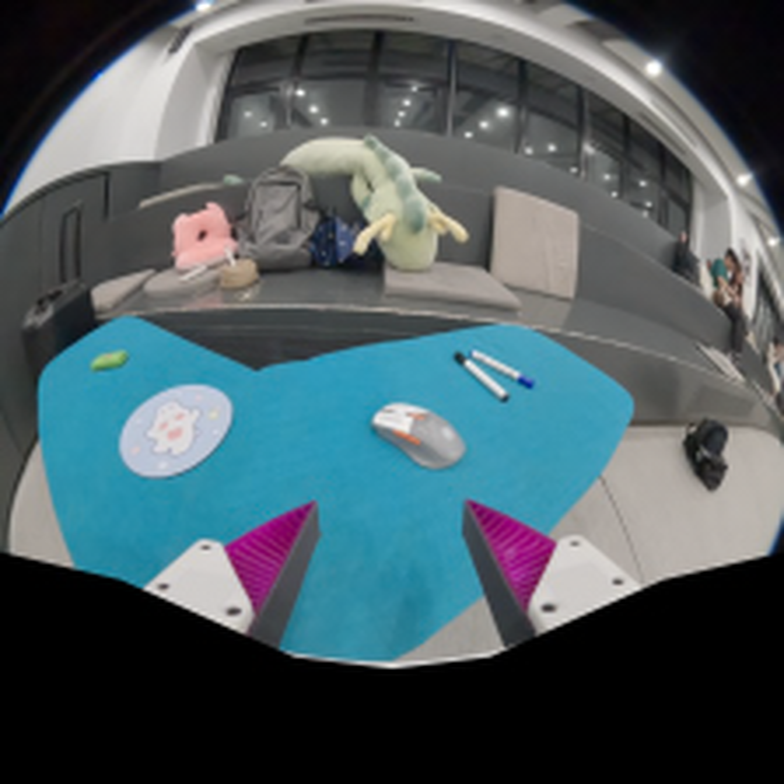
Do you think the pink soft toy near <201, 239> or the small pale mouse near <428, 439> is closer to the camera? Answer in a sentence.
Of the two, the pink soft toy near <201, 239> and the small pale mouse near <428, 439>, the one nearest the camera is the small pale mouse.
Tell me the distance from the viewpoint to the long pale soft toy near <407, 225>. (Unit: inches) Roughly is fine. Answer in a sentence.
From the viewpoint of this photo, the long pale soft toy near <407, 225> is 35 inches away.
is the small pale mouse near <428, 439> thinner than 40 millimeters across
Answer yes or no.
no
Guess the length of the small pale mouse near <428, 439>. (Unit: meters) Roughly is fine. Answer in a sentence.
Tip to tip, the small pale mouse near <428, 439> measures about 0.12 meters.
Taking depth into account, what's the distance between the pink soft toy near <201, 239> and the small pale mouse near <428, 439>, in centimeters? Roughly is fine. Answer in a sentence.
The small pale mouse near <428, 439> lies at a distance from the pink soft toy near <201, 239> of about 133 centimeters.
